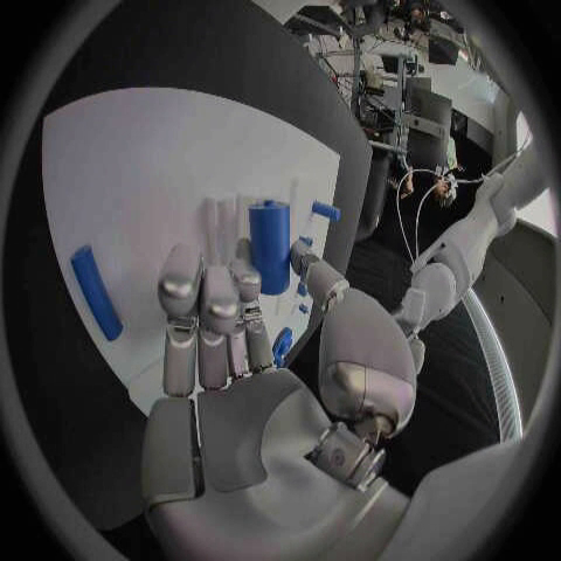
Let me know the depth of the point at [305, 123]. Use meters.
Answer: 0.160 m
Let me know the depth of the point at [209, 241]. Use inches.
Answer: 4.8 in
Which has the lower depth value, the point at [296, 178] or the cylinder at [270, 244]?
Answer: the cylinder at [270, 244]
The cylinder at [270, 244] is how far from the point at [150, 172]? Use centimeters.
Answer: 9.3 cm
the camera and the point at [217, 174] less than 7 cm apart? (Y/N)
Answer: N
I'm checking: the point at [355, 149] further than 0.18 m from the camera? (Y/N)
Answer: Y
